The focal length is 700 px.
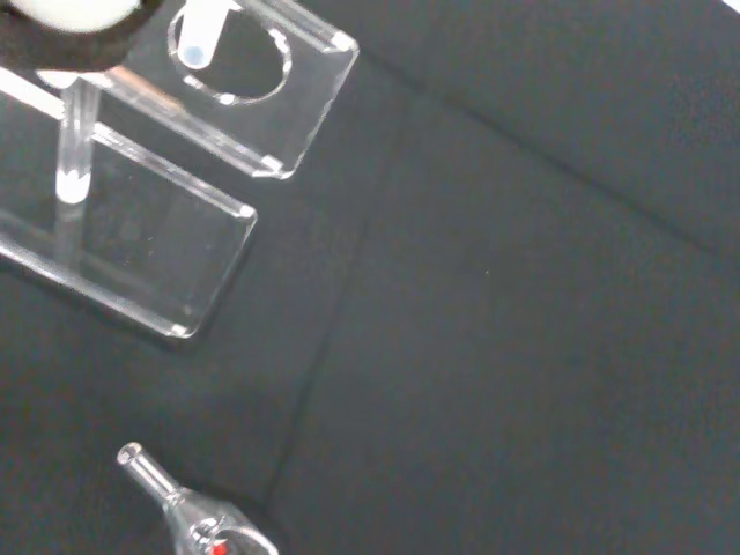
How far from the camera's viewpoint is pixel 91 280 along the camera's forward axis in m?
0.41

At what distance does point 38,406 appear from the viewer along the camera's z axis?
372mm

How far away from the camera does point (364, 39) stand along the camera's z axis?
55.6 centimetres

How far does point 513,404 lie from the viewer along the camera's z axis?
1.626 feet

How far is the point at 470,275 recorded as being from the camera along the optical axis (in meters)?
0.52

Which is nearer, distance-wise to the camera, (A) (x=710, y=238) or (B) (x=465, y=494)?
(B) (x=465, y=494)

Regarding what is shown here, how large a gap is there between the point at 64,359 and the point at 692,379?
18.36 inches

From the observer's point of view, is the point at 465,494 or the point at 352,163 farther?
the point at 352,163

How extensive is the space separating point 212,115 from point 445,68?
361 millimetres

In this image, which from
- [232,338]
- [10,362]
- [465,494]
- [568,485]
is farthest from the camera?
[568,485]

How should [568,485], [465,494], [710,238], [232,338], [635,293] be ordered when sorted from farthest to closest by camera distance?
1. [710,238]
2. [635,293]
3. [568,485]
4. [465,494]
5. [232,338]

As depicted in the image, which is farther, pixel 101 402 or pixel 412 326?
pixel 412 326

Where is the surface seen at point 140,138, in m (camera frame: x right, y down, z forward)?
(-0.147, -0.089, 0.448)

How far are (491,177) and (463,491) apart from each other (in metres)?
0.24

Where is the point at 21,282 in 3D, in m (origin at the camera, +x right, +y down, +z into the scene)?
(-0.192, 0.002, 0.389)

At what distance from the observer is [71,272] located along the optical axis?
40.2cm

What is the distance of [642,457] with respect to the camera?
52.7cm

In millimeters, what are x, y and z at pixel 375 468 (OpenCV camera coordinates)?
(1, 118, 437)

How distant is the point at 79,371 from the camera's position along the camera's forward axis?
0.39 meters

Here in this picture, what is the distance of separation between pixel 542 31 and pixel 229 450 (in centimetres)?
47.1

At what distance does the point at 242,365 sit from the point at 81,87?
7.14 inches

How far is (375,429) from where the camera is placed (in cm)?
44.6

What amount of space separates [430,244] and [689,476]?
265mm
